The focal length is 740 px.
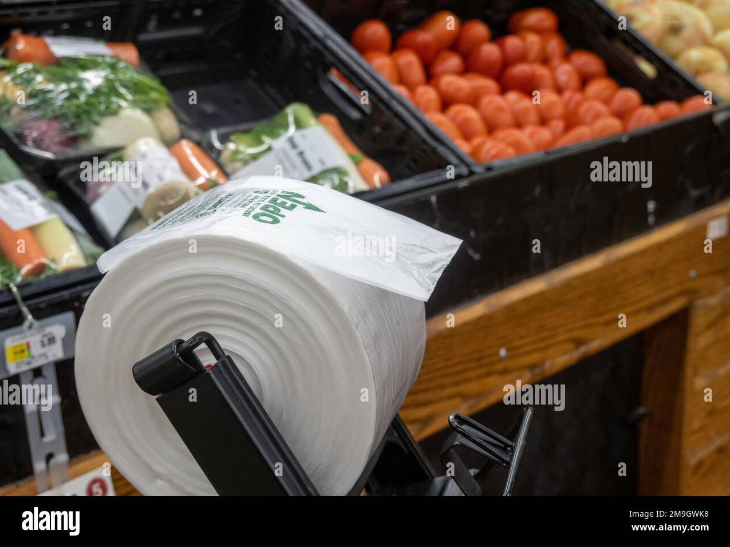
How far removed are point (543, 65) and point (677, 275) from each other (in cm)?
86

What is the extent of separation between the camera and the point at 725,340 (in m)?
2.43

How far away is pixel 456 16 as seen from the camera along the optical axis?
2512 millimetres

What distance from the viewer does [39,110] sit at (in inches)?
62.6

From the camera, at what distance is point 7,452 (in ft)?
3.61

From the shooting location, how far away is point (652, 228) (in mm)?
2091

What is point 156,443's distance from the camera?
0.54 meters

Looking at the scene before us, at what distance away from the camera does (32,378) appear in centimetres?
109

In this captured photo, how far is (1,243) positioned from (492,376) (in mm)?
1098

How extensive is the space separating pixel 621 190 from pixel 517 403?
2.01 ft

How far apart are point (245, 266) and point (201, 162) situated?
115 cm

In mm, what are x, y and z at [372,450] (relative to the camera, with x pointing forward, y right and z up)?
(521, 5, -125)

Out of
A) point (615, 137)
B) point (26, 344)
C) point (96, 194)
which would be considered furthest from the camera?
point (615, 137)

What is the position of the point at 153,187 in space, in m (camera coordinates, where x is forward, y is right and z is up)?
(1.44, -0.41, 0.17)

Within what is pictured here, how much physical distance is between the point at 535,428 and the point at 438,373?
1.69ft

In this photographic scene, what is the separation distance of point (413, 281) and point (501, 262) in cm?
129

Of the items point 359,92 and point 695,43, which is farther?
point 695,43

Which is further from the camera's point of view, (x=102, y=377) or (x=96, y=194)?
(x=96, y=194)

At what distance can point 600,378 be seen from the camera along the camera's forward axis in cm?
220

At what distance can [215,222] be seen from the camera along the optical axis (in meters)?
0.48

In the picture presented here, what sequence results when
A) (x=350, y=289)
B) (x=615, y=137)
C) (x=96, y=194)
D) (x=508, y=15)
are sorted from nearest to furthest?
1. (x=350, y=289)
2. (x=96, y=194)
3. (x=615, y=137)
4. (x=508, y=15)

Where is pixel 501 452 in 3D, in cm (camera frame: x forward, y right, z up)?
(56, 10, -13)
